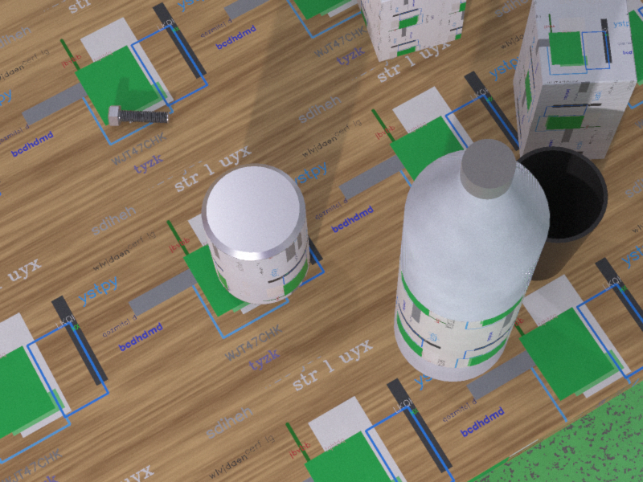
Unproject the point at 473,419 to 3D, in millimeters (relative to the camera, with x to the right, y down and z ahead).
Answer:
(113, 134, 1020)

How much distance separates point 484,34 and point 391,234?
0.637 feet

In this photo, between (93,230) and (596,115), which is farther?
(93,230)

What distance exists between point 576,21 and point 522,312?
0.23m

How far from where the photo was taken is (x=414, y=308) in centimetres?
91.2

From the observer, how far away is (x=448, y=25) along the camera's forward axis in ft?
3.62

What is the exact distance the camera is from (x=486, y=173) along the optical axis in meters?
0.75

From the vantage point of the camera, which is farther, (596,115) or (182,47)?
(182,47)

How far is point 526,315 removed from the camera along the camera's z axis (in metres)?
1.05

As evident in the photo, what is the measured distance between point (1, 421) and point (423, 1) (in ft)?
1.49

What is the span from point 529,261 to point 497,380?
0.23 m

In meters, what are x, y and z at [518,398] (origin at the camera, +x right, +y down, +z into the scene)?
(0.148, 0.119, 1.025)

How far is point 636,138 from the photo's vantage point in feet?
3.60

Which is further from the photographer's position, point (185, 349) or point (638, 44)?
point (638, 44)

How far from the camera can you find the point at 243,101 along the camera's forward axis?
3.661 ft

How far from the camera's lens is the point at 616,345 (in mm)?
1038

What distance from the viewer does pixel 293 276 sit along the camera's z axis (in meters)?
1.02
